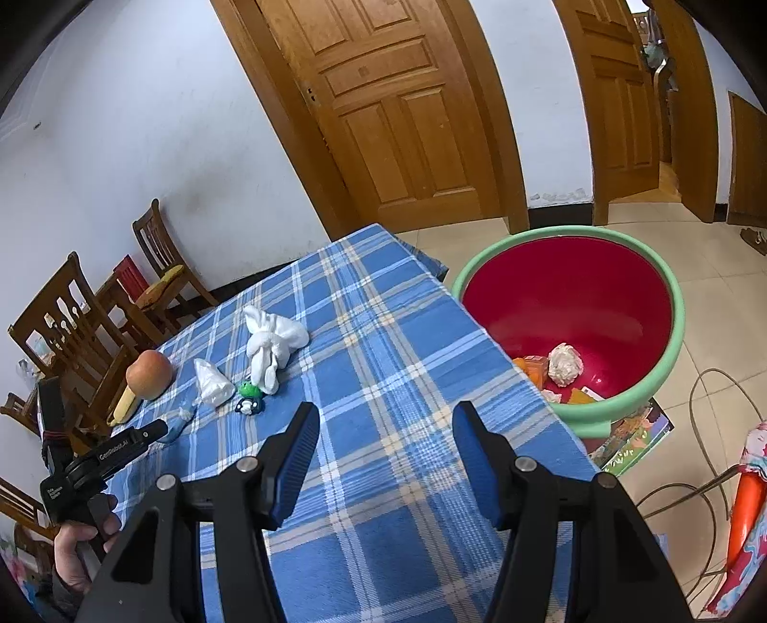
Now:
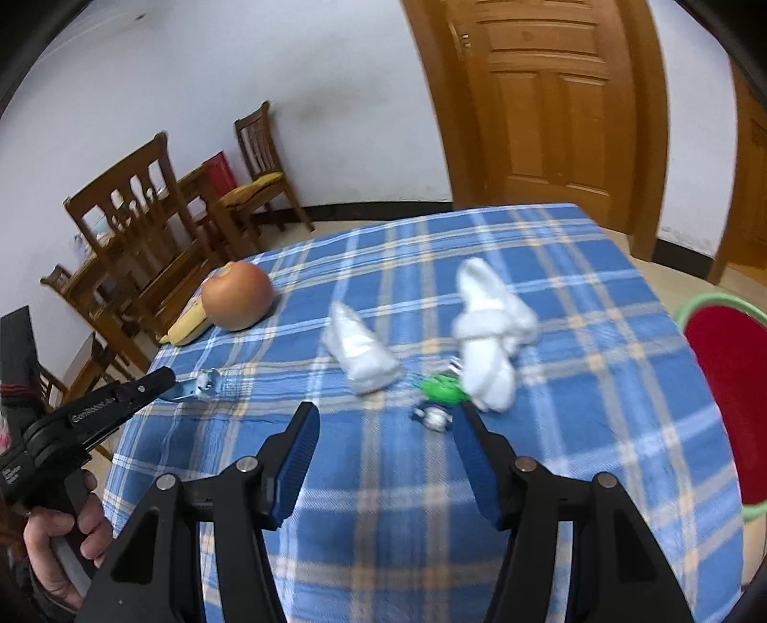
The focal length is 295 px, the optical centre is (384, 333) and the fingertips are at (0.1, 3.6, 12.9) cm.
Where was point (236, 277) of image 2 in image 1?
[144, 361]
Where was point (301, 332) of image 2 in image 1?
[189, 386]
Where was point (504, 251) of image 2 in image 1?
[305, 288]
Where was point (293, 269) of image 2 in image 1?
[184, 347]
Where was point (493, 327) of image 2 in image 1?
[258, 342]
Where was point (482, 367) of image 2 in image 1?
[257, 369]
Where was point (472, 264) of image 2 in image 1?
[246, 311]
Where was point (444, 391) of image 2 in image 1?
[246, 389]
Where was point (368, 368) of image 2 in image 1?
[211, 390]
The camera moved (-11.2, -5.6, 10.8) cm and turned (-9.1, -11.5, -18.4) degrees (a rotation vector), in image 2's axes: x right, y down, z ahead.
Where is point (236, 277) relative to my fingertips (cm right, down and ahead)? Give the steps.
Match in image 1: (144, 361)
Lens distortion: too large to triangulate
Depth ≈ 25.0 cm
Right of the camera ≈ -14.0 cm
Down from the camera ≈ -5.3 cm
Offset = (right, down, depth) − fingertips = (-14.0, -5.3, 25.0) − (0.1, 3.6, 12.9) = (-14.1, -8.9, 12.1) cm
Between the fingers? no
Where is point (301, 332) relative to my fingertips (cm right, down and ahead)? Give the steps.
Match in image 1: (189, 386)
Lens distortion: large, but it mostly cancels out here
Without the rotation = (189, 386) rotated by (9.1, 11.5, 18.4) degrees = (266, 288)
Parallax in y = 288 − 332 = -44 px
Pixels from centre = 288 − 333 = -45 px
Depth = (focal length × move down − pixels from centre × move ahead) / parallax = (295 × (-5.6) − (-45) × 10.8) / (-44) = (-1652 − (-486)) / (-44) = -1166 / (-44) = 26.5 cm
Right of the camera ≈ -7.6 cm
Down from the camera ≈ -0.1 cm
Offset = (right, down, depth) − fingertips = (-7.6, -0.1, 26.5) − (0.1, 3.6, 12.9) = (-7.7, -3.7, 13.6) cm
Between the fingers? no
